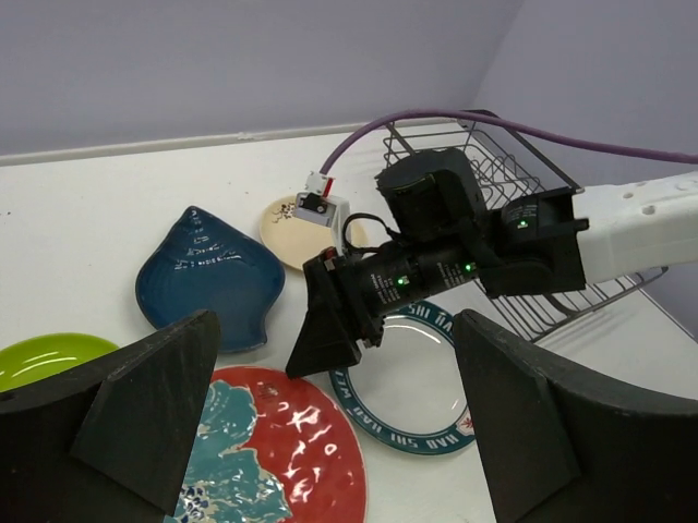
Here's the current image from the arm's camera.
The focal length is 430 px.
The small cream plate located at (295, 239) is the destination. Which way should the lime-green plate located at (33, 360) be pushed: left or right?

right

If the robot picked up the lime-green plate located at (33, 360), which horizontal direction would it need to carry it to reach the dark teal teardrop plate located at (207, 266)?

right

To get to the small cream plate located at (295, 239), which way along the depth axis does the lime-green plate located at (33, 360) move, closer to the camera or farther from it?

farther

